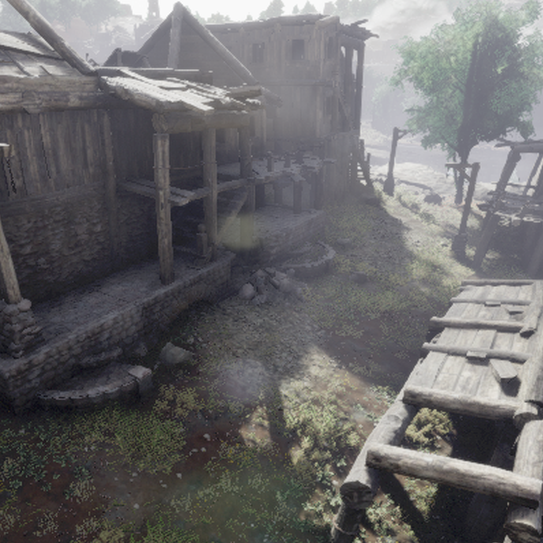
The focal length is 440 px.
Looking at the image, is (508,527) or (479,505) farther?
(479,505)

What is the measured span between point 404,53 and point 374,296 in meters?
19.8

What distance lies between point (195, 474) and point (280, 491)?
73.5 inches

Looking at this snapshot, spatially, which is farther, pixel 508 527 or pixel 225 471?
pixel 225 471

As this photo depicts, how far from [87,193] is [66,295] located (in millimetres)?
3150

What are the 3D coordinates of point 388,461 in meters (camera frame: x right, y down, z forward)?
(1.95, 3.23, 7.37)

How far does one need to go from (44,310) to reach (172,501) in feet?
21.9

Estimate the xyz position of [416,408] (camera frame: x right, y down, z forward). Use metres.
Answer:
(3.16, 3.03, 9.67)

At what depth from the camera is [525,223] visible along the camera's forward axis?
27.7m

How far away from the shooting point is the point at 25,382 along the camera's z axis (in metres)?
9.43

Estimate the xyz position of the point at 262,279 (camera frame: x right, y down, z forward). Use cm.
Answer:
(-39, 32, 1665)

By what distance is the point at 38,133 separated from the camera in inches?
443

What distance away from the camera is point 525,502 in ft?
20.9

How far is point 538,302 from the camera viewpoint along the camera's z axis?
1356 centimetres

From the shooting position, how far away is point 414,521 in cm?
908

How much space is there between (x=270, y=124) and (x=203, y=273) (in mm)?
14054

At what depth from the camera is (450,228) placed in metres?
28.6

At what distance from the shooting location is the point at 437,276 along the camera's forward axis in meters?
20.7

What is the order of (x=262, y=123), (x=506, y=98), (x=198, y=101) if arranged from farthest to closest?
(x=506, y=98) > (x=262, y=123) > (x=198, y=101)

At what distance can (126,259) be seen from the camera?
48.6 ft

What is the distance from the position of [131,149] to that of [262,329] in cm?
727

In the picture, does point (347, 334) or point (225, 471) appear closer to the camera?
point (225, 471)

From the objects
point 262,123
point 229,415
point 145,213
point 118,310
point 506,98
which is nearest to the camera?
point 229,415
